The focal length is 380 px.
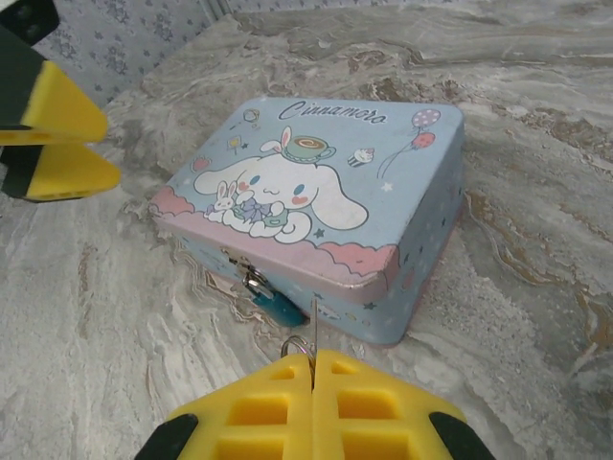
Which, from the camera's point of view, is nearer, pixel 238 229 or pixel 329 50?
pixel 238 229

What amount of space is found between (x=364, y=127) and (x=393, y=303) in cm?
10.6

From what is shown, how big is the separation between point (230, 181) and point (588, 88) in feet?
0.94

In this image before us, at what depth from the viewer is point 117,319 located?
0.30 metres

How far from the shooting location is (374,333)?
0.653 feet

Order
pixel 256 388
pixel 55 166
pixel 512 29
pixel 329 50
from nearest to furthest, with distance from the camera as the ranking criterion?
pixel 256 388 → pixel 55 166 → pixel 512 29 → pixel 329 50

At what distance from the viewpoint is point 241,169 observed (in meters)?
0.24

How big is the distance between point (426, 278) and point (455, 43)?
0.972 feet

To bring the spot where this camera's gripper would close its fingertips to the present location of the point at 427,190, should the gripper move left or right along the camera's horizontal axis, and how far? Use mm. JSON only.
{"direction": "right", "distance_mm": 57}

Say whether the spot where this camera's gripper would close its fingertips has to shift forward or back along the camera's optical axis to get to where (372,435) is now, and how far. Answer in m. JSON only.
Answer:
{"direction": "back", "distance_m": 0.035}

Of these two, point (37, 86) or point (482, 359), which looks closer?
point (37, 86)

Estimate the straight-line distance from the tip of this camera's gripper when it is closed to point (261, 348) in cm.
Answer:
15.6

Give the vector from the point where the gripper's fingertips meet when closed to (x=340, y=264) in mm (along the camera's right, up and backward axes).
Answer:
(14, 20, -75)

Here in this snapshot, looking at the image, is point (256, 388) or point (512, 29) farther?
point (512, 29)

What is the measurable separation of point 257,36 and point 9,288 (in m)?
0.49

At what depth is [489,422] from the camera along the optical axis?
6.93 inches

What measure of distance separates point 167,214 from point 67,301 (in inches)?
7.02

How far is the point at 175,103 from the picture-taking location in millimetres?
540

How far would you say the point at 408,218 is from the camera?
173 mm

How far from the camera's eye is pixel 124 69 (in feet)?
2.29

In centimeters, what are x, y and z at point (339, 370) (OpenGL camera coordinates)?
(0.7, -3.1, -8.2)

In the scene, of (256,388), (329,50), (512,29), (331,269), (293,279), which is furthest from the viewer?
(329,50)

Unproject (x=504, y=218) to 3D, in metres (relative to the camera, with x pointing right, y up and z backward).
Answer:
(0.128, 0.007, -0.243)

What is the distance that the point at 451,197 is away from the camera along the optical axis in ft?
0.73

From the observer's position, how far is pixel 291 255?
0.597 feet

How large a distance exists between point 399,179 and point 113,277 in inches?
10.83

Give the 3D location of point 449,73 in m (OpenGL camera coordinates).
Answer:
(0.139, 0.154, -0.365)
